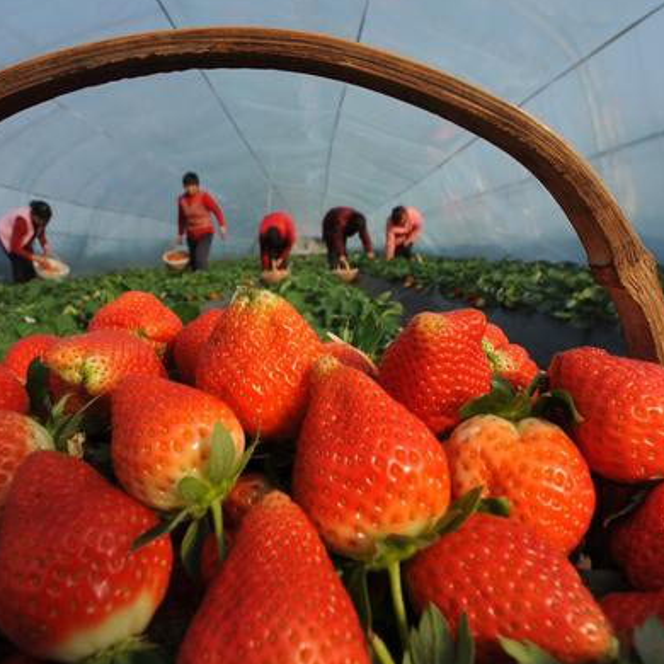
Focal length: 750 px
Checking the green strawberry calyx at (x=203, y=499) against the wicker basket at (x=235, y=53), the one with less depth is the green strawberry calyx.
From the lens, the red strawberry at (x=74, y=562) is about 0.18 m away.
